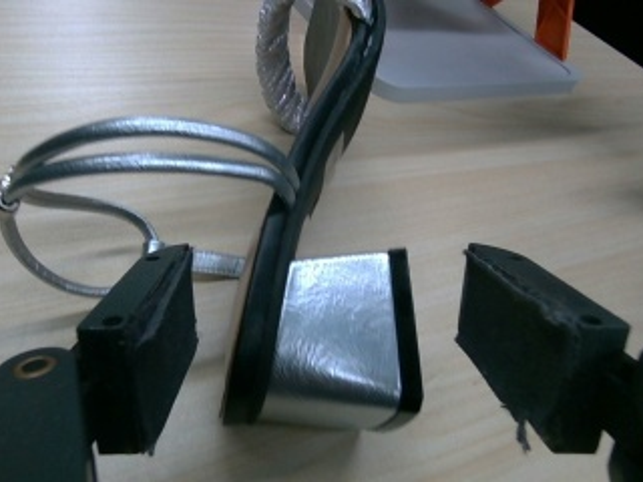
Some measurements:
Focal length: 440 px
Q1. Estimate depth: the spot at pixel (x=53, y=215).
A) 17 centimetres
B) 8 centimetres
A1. A

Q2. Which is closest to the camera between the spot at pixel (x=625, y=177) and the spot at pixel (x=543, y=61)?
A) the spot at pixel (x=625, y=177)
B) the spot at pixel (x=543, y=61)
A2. A

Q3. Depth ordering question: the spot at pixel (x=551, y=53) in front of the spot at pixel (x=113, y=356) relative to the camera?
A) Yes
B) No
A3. B

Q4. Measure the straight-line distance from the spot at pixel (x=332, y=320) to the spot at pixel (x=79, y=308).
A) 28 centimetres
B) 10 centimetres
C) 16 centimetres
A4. B

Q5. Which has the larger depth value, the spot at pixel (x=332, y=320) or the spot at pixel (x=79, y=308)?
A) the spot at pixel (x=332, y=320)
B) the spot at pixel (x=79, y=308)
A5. B

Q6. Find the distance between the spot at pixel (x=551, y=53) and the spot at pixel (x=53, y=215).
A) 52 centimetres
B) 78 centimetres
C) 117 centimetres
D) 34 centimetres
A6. A

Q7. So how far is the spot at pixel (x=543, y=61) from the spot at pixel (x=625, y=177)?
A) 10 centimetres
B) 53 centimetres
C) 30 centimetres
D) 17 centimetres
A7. D

